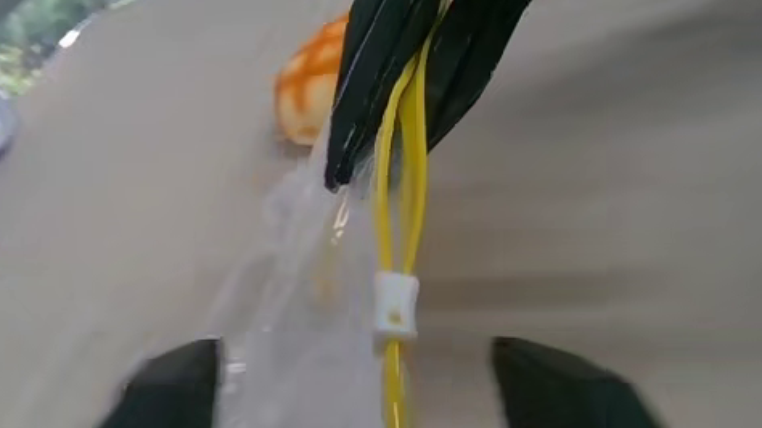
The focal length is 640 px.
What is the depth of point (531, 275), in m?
0.195
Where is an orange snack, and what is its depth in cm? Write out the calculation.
Location: (306, 84)
Endpoints: (294, 141), (315, 35)
Size in pixels = sqrt((315 - 294)**2 + (141 - 35)**2) = 108 px
Physical size ~ 5.0 cm
Depth = focal length * physical size / size in pixels = 640 * 5.0 / 108 = 29.6 cm
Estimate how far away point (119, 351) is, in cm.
26.6
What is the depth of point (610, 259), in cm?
18.8
